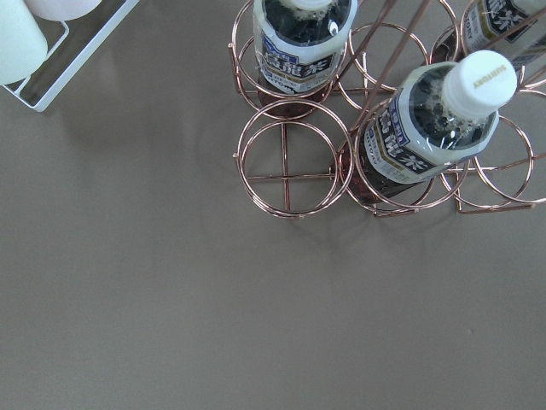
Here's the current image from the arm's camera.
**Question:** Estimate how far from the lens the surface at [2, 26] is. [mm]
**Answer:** about 286 mm

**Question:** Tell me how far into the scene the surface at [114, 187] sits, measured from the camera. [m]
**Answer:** about 0.394 m

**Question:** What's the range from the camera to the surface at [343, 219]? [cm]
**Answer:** about 39.8 cm

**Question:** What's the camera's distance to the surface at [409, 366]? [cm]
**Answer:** about 38.7 cm

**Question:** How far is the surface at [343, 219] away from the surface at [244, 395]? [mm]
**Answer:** about 196 mm

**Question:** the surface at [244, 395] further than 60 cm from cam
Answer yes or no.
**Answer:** no

